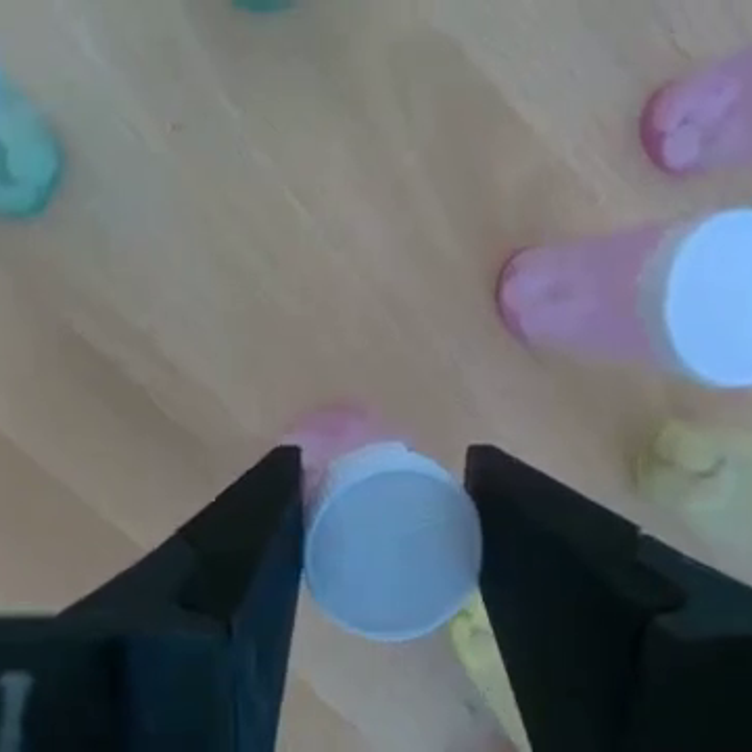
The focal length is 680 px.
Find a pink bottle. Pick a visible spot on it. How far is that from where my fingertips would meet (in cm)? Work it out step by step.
Where the fingertips would meet: at (377, 489), depth ≈ 10.9 cm
Pink bottle: at (679, 299), depth ≈ 9.8 cm
Ahead = object depth − fingertip depth = 9.8 − 10.9 = -1.1 cm
Right of the fingertips ≈ 4.3 cm
Down from the fingertips ≈ -2.9 cm
Straight-line distance = √(ahead² + right² + down²) = √((-1.1)² + 4.3² + (-2.9)²) = 5.3 cm
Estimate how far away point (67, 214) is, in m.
0.14
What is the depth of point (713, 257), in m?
0.10
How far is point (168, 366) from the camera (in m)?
0.15
